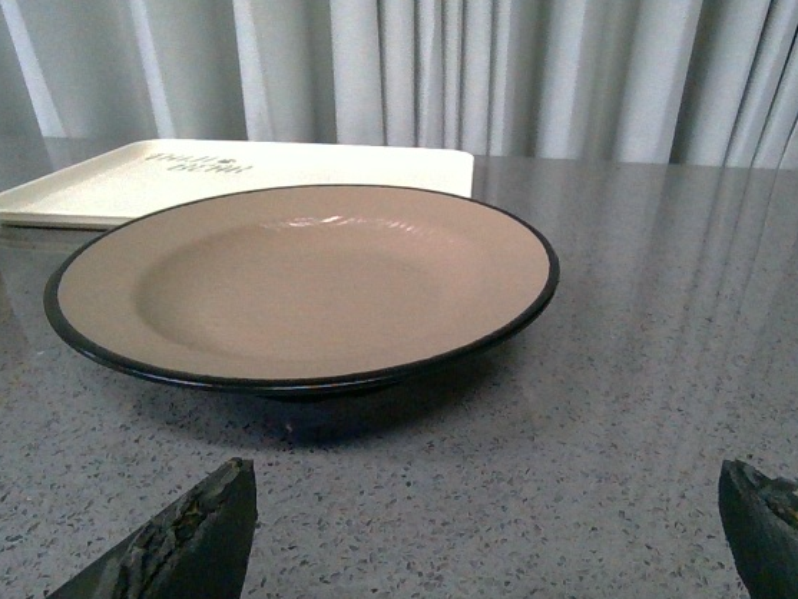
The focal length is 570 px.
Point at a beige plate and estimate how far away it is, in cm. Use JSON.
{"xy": [303, 290], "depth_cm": 29.9}
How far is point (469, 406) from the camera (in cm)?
24.6
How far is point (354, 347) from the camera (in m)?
0.253
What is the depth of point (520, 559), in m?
0.177
